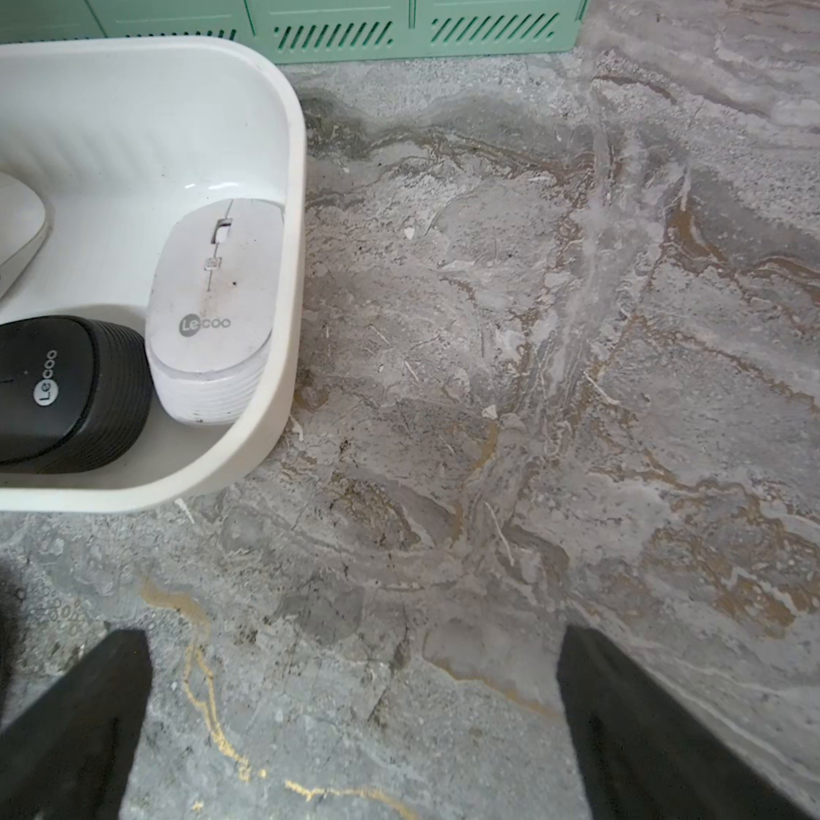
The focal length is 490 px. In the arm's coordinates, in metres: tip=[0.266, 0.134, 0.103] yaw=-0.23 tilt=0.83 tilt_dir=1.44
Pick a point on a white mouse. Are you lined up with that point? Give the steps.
White mouse: pixel (218, 265)
Where the gripper would land if it went straight down: (388, 616)
Offset right in the image ≈ -0.066 m
Offset up in the image ≈ 0.122 m
Image right, in the arm's axes = (cos(yaw), sin(yaw)) = (cos(-0.23), sin(-0.23)) = (0.974, -0.228)
Image up, in the arm's axes = (-sin(yaw), cos(yaw)) = (0.228, 0.974)
Move = offset right * image right + offset up * image up = -0.066 * (0.974, -0.228) + 0.122 * (0.228, 0.974) = (-0.036, 0.134) m
Target = tip + move = (0.266, 0.134) + (-0.036, 0.134) = (0.230, 0.268) m
Length of the move = sqrt((-0.036)^2 + 0.134^2) = 0.139 m
Lined up (within 0.02 m)? 0.139 >= 0.02, so no
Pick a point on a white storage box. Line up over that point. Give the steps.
White storage box: pixel (139, 127)
Where the gripper would land if it went straight down: (388, 616)
Offset right in the image ≈ -0.109 m
Offset up in the image ≈ 0.189 m
Image right, in the arm's axes = (cos(yaw), sin(yaw)) = (cos(-0.23), sin(-0.23)) = (0.974, -0.228)
Image up, in the arm's axes = (-sin(yaw), cos(yaw)) = (0.228, 0.974)
Move = offset right * image right + offset up * image up = -0.109 * (0.974, -0.228) + 0.189 * (0.228, 0.974) = (-0.063, 0.209) m
Target = tip + move = (0.266, 0.134) + (-0.063, 0.209) = (0.203, 0.343) m
Length of the move = sqrt((-0.063)^2 + 0.209^2) = 0.218 m
Lined up before the move (within 0.02 m)? 0.218 >= 0.02, so no
